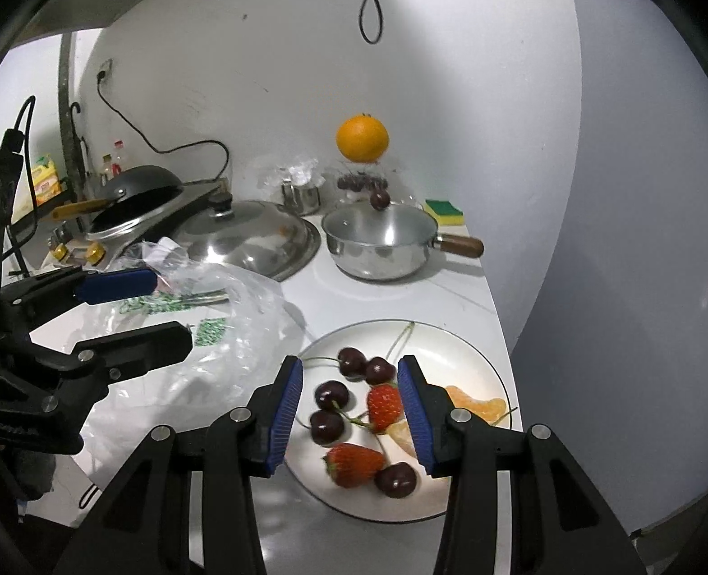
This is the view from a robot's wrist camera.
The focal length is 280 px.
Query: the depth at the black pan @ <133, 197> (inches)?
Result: It's about 18.6in away.
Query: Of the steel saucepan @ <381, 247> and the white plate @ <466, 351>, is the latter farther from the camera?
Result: no
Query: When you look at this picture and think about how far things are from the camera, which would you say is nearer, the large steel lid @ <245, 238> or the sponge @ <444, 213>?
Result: The large steel lid is closer.
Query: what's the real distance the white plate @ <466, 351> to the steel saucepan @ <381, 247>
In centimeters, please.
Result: roughly 16.2cm
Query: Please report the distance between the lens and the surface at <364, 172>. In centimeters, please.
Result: About 48.0cm from the camera.
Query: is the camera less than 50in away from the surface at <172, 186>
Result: yes
